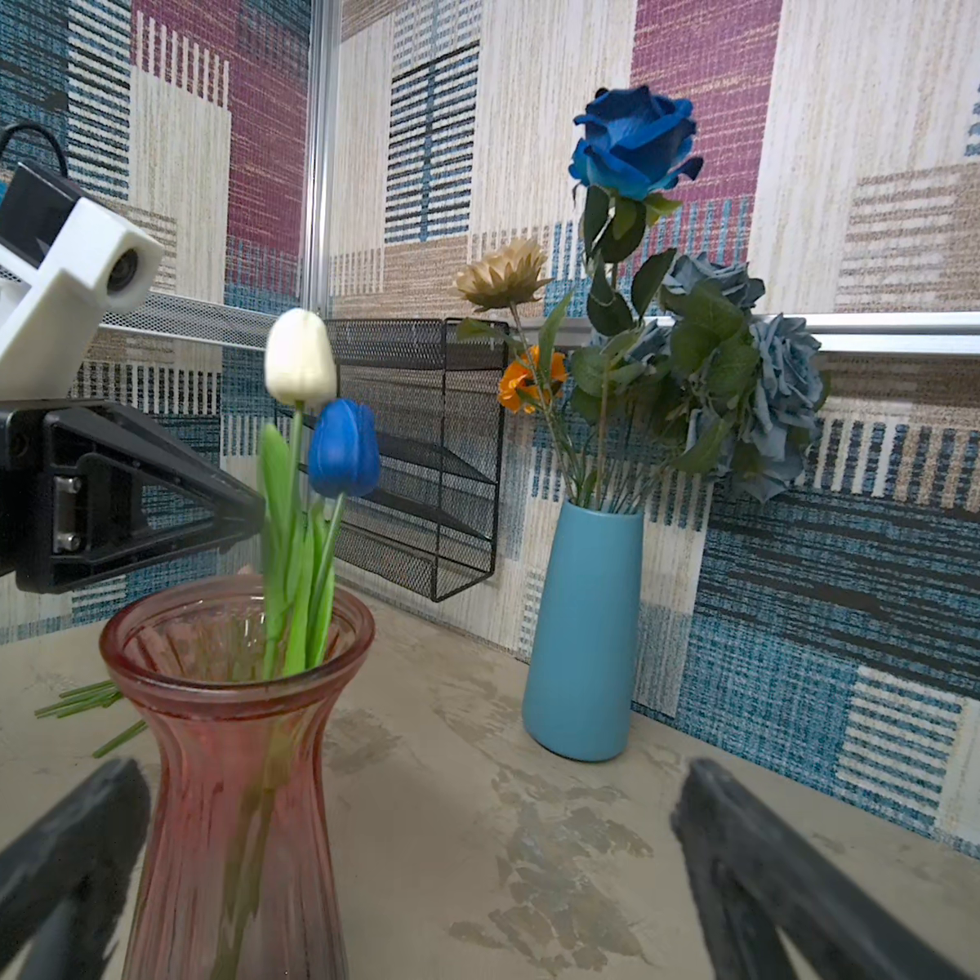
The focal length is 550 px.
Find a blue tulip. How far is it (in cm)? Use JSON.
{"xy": [357, 457], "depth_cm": 24.4}
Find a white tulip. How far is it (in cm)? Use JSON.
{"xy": [291, 331], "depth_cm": 22.0}
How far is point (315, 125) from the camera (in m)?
0.888
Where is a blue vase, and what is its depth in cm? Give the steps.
Pixel: (585, 638)
Opposite edges: (570, 758), (606, 513)
Size in pixels = √((606 − 570)² + (758 − 513)²) = 248 px
Physical size ≈ 21.1 cm
Distance from the camera = focal length × physical size / size in pixels = 550 × 21.1 / 248 = 46.8 cm
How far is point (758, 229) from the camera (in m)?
0.524
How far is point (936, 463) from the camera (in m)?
0.462
